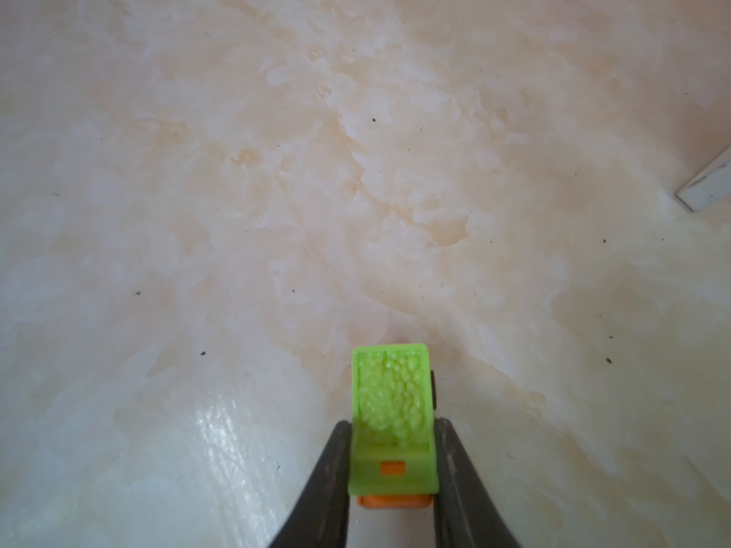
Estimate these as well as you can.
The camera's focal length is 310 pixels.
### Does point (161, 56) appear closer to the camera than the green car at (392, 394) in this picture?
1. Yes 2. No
2.

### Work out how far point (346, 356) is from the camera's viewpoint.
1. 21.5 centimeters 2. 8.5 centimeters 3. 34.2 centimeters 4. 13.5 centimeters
4.

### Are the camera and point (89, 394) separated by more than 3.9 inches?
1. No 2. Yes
2.

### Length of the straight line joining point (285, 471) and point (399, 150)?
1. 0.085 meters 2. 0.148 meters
2.

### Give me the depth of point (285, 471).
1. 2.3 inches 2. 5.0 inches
2.

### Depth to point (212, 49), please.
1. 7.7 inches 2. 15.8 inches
1.

